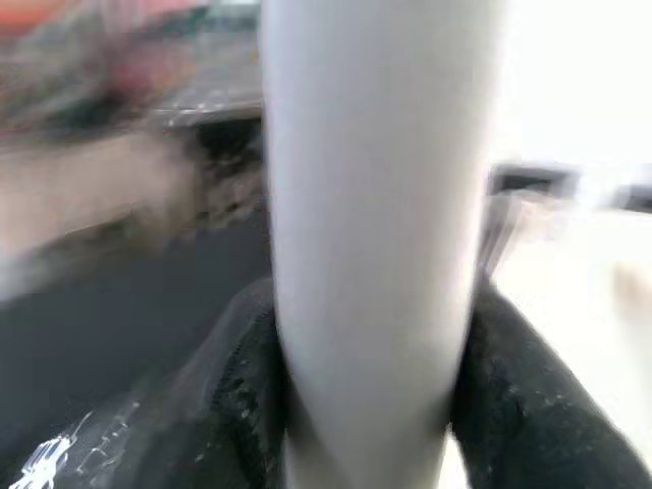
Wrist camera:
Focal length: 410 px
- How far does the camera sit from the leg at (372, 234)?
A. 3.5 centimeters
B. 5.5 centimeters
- B
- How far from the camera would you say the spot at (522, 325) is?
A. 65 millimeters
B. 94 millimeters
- A
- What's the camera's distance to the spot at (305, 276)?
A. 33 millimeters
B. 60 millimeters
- B
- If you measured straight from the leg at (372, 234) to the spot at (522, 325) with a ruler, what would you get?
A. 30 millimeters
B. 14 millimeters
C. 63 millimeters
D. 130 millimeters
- A
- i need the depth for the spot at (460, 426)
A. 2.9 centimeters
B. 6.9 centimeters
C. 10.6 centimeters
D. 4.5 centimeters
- B
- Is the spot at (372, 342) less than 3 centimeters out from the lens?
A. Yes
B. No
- B
